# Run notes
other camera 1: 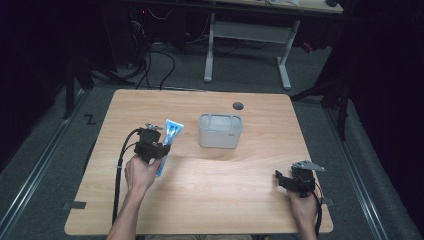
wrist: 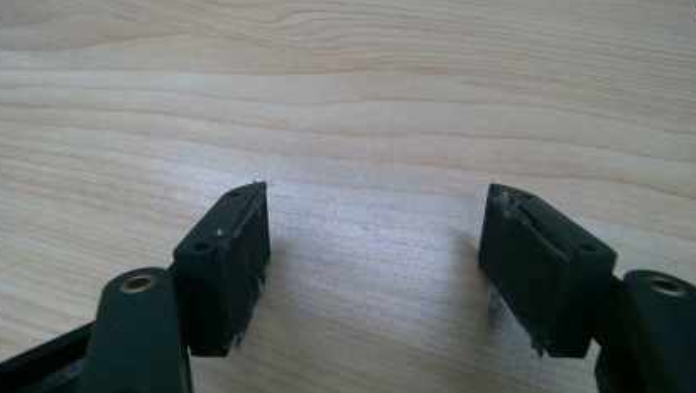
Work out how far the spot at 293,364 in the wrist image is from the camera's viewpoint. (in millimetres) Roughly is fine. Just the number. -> 92
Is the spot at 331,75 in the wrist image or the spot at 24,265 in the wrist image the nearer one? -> spot at 24,265 in the wrist image
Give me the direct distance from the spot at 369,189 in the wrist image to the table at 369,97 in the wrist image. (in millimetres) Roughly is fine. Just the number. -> 39
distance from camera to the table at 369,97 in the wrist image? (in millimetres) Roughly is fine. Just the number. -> 135
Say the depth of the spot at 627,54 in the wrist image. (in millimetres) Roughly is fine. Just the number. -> 147
